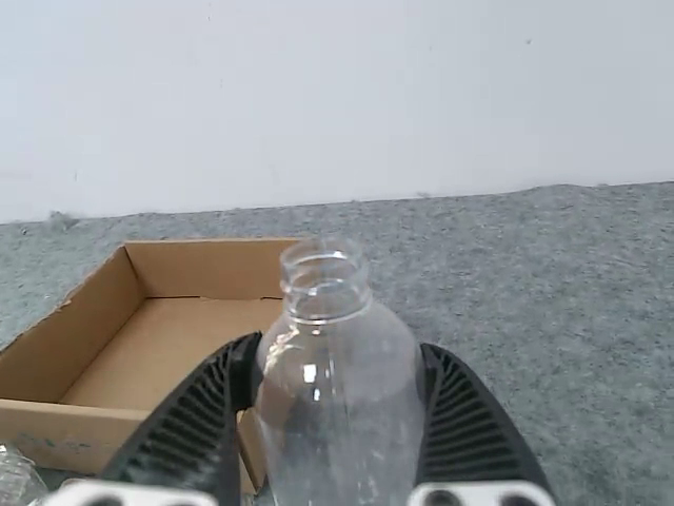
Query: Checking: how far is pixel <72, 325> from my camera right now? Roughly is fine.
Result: Around 13 inches.
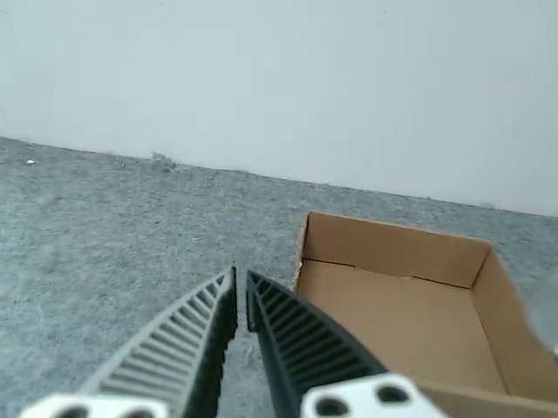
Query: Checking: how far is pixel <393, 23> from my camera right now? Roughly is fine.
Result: Around 17 inches.
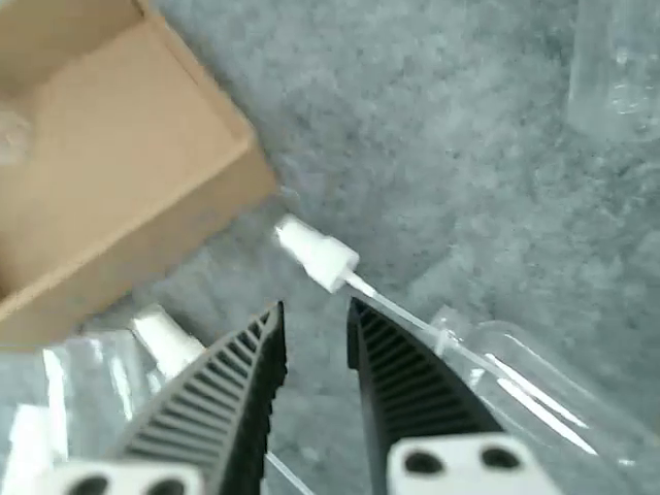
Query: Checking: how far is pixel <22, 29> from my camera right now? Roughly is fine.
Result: Around 10 inches.
